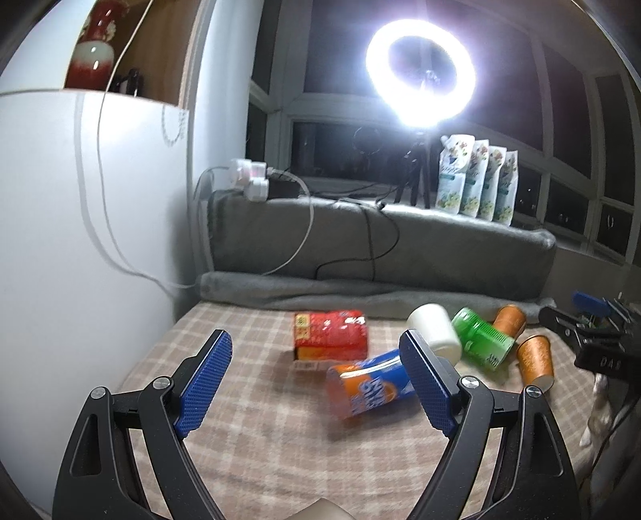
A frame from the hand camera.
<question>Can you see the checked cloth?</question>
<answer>Yes.</answer>
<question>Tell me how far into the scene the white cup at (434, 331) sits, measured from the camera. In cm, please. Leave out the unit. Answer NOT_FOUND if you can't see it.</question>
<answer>30.8</answer>
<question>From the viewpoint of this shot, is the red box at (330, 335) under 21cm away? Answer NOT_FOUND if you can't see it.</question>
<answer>No.</answer>
